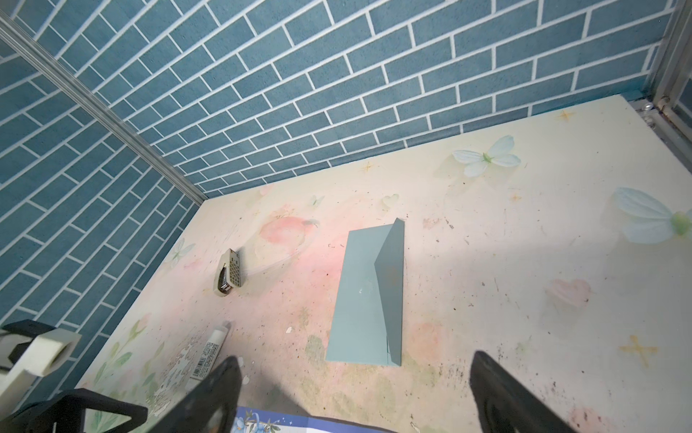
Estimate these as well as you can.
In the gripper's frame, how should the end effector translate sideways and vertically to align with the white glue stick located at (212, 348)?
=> left: 9.5 inches, down: 11.2 inches
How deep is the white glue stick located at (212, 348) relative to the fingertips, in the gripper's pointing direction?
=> 9.2 inches
